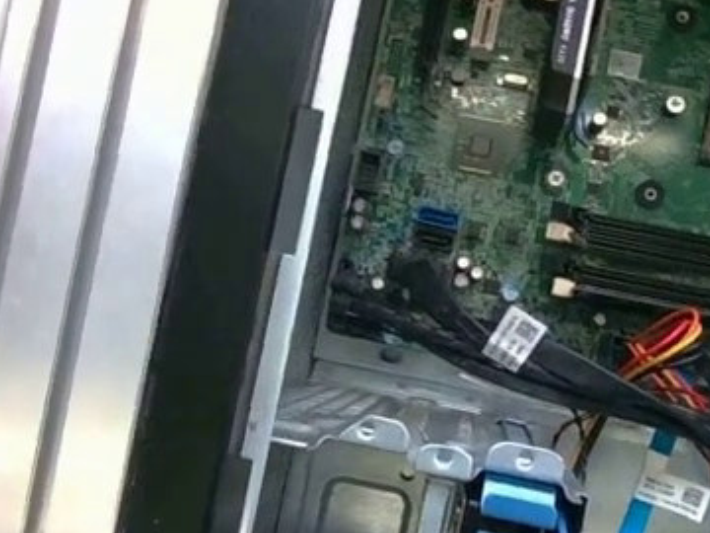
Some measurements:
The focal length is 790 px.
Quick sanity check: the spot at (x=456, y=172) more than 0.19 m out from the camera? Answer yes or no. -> yes
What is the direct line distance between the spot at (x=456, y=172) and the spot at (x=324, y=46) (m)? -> 0.152 m
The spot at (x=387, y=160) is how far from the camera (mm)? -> 321 mm
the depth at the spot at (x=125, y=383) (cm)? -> 35.4 cm
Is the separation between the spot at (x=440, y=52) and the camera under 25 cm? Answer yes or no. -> no
